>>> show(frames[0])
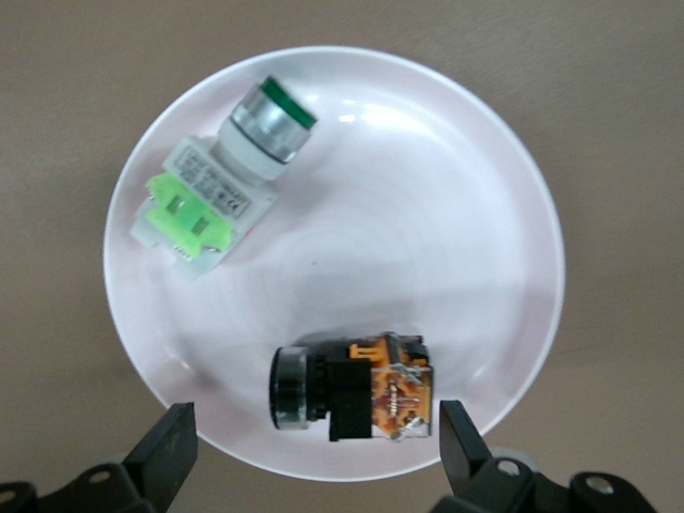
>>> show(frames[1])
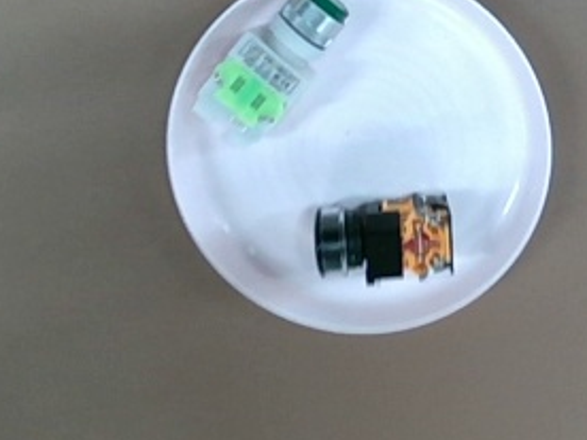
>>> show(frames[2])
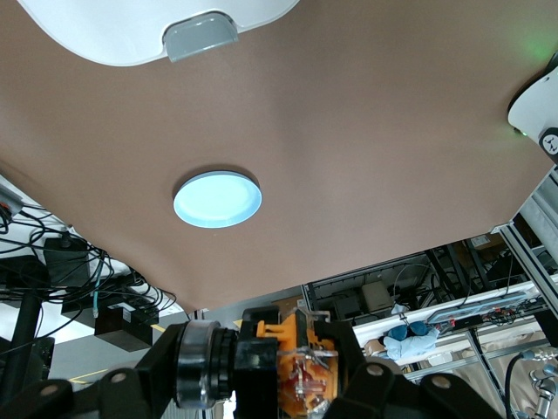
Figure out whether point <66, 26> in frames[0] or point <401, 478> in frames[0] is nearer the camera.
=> Point <66, 26> in frames[0]
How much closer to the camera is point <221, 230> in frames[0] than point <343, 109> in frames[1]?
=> 25.5 cm
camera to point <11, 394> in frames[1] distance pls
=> Approximately 49.0 cm
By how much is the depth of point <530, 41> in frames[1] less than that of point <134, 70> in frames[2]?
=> 8.8 cm
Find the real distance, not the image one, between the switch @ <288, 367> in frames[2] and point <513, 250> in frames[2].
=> Approximately 145.8 cm
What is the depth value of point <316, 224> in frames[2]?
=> Approximately 92.7 cm
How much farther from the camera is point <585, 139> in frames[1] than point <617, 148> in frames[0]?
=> 23.3 cm
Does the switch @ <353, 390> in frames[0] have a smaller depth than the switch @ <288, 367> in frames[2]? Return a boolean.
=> False
